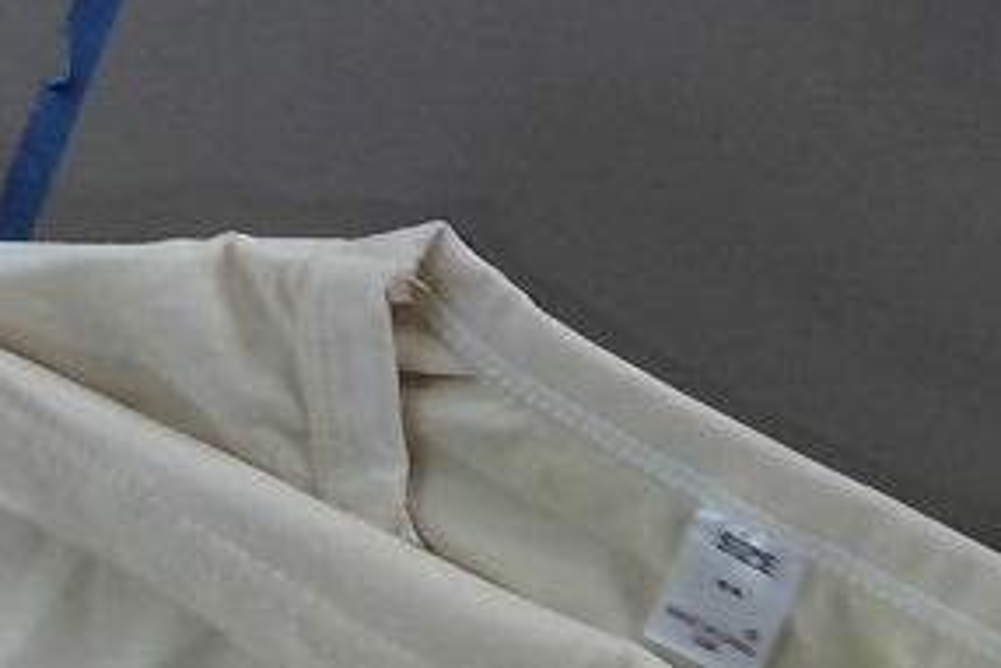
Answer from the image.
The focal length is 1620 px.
[request] Which horizontal direction does the small white label take toward the cloth at (78, 634) in this image, right or left? Return JSON.
[reply] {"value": "left"}
[request] Fingers open to 4 cm. Is the small white label narrow enough for them? Return JSON.
[reply] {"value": true}
